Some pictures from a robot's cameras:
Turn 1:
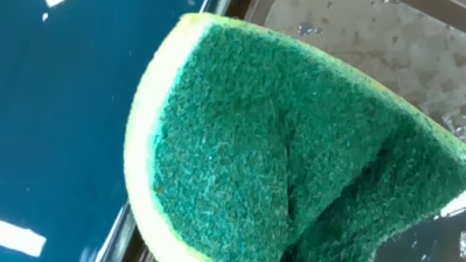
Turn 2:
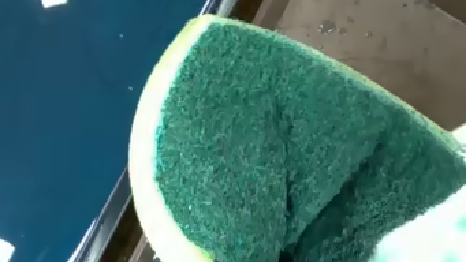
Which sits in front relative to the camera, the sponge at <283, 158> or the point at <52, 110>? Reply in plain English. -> That would be the sponge at <283, 158>.
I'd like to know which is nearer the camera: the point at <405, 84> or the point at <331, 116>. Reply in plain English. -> The closer one is the point at <331, 116>.
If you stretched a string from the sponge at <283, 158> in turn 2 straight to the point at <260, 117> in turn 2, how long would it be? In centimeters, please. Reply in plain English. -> About 1.0 cm, straight-line.
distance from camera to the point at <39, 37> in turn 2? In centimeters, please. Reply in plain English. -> Its depth is about 20.9 cm.
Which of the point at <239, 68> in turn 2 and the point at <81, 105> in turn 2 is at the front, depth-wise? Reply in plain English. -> It's the point at <239, 68> in turn 2.
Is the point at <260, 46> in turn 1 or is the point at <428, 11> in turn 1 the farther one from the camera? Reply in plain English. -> The point at <428, 11> in turn 1 lies farther out.
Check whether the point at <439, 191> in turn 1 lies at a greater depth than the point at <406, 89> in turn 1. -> No.
